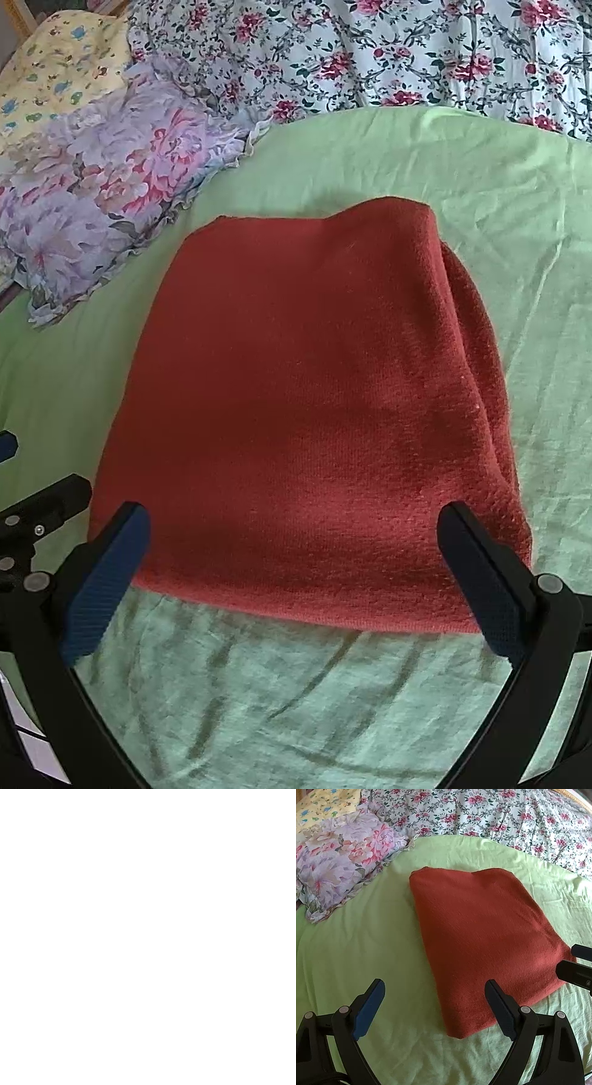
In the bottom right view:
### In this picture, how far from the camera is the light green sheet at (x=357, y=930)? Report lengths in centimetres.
23.3 centimetres.

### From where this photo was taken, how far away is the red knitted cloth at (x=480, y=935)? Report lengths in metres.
0.183 metres.

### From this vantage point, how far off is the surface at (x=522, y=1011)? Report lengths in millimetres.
68 millimetres.

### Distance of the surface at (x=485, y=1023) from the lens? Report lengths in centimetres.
13.4 centimetres.

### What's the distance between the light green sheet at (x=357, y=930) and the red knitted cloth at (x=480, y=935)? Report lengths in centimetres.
21.9 centimetres.

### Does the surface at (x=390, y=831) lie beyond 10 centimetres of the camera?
Yes.

